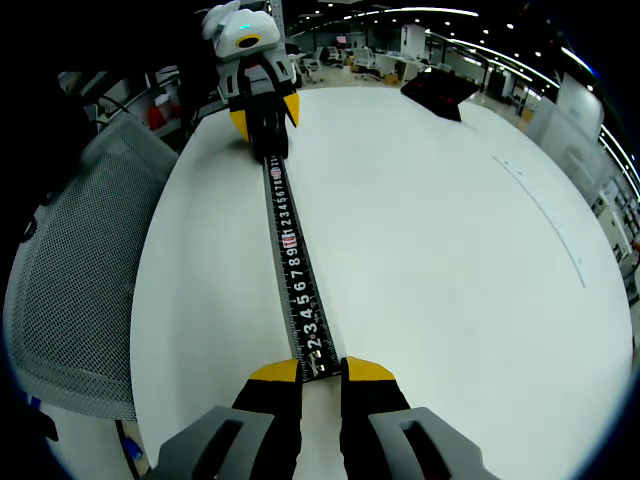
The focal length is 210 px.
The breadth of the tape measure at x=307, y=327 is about 1.0 inches.
